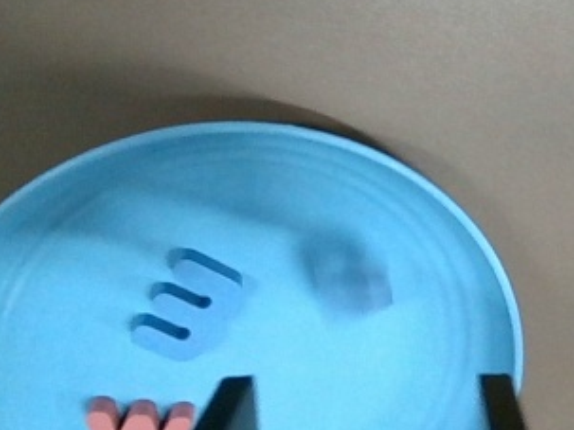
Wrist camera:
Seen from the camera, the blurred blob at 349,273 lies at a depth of 10.1 inches.
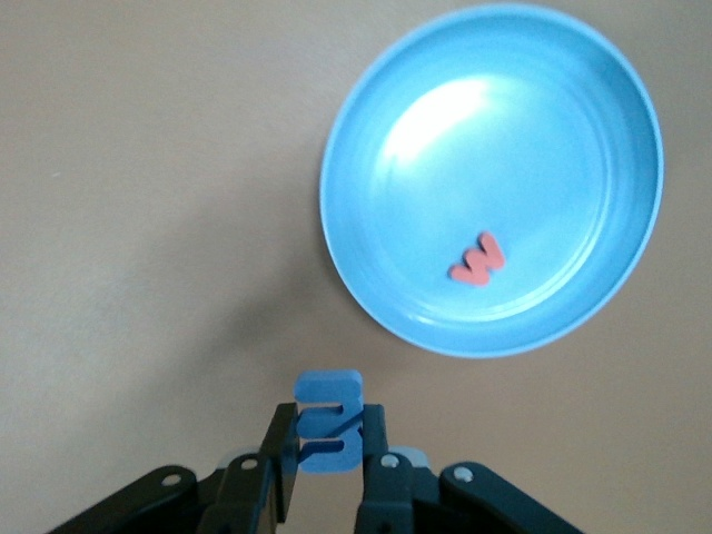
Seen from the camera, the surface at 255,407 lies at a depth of 11.7 inches.
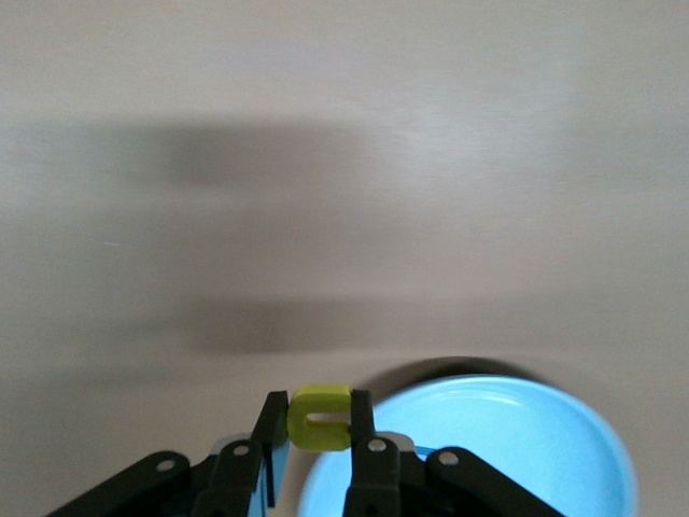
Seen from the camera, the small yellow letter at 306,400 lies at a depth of 5.8 inches.
